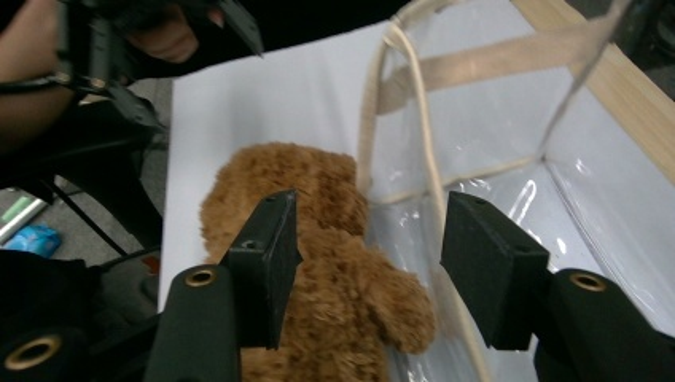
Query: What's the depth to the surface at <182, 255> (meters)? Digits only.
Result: 0.36
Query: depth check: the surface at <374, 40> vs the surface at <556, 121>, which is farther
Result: surface at <374, 40>
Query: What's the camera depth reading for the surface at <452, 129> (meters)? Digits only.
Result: 0.40
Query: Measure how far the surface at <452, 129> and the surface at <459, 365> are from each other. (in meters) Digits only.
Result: 0.24
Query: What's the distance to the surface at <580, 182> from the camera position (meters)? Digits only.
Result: 0.34
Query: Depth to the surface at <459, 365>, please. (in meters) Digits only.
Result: 0.27
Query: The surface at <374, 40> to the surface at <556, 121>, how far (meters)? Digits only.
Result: 0.26
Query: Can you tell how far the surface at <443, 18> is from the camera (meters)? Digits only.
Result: 0.50
